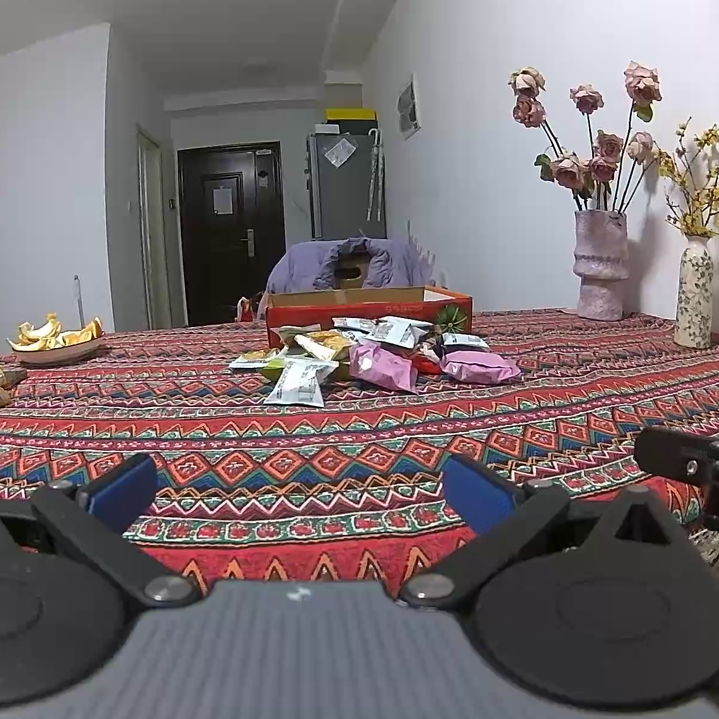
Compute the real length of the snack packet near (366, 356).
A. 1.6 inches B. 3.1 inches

B.

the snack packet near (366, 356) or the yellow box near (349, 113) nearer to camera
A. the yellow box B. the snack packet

B.

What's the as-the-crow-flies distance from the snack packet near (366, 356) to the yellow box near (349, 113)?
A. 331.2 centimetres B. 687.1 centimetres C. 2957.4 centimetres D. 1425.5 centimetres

A.

